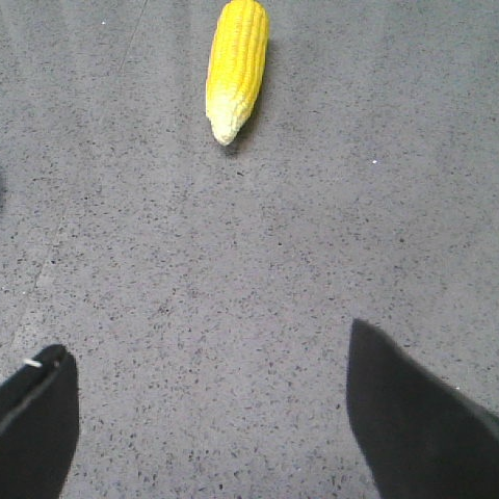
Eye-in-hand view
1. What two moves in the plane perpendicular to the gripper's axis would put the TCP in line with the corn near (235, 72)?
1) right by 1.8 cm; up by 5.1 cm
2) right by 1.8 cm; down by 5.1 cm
1) right by 1.8 cm; up by 5.1 cm
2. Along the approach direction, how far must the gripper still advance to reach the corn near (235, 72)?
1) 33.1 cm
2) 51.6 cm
1) 33.1 cm
